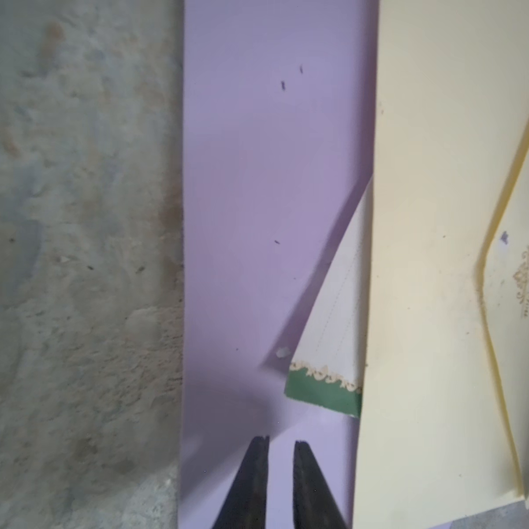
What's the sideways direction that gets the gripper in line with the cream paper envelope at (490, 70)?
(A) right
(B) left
A
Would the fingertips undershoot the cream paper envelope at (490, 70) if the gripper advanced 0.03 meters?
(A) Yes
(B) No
A
